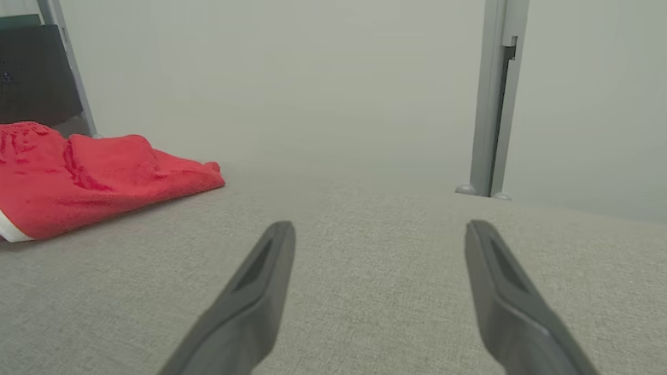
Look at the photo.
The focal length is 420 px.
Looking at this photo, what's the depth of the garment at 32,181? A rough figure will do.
39 cm

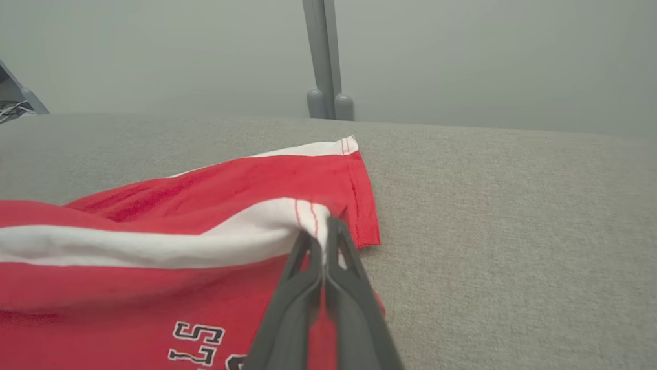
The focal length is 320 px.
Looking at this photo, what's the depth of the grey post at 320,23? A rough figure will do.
60 cm

